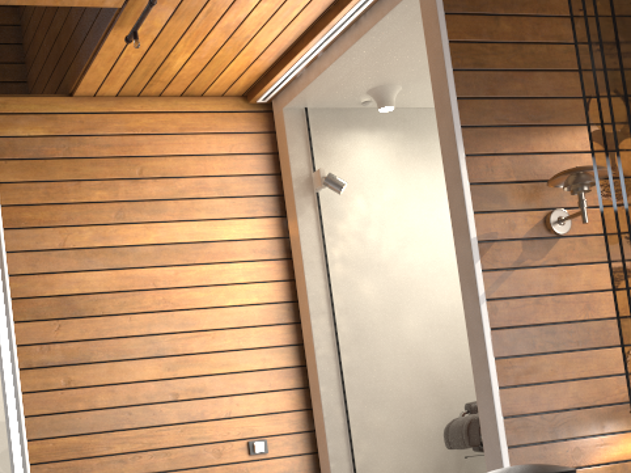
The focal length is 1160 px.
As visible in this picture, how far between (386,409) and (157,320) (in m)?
1.50

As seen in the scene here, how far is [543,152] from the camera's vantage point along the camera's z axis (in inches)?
220

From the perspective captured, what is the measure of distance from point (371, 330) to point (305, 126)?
1315 millimetres

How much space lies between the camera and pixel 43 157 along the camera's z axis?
22.1 ft

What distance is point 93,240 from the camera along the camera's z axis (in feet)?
22.1

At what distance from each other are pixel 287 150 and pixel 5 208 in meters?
1.73

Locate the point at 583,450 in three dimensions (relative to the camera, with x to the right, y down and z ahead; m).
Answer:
(1.23, 0.98, 5.30)

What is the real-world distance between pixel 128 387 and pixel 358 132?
2155 millimetres

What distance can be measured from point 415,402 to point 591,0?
4.51 metres

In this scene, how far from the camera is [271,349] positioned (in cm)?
701

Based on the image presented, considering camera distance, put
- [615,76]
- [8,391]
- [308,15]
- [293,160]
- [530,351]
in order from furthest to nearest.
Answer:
[293,160] → [8,391] → [308,15] → [530,351] → [615,76]

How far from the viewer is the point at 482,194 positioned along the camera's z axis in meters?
5.39

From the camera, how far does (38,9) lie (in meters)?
7.51

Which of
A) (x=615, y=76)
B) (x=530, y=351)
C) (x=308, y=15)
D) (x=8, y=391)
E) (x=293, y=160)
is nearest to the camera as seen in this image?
(x=615, y=76)

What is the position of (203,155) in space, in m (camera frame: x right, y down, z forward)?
(-0.68, -0.49, 7.15)

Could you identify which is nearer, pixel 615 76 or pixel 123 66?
pixel 615 76

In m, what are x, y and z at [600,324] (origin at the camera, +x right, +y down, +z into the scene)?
(1.33, 0.41, 5.49)

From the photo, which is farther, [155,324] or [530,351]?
[155,324]

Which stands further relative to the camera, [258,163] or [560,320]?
[258,163]

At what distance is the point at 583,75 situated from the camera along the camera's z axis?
2.90m

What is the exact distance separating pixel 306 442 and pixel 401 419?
0.60 metres

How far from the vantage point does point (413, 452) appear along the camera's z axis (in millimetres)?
7032

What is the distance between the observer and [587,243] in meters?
5.56
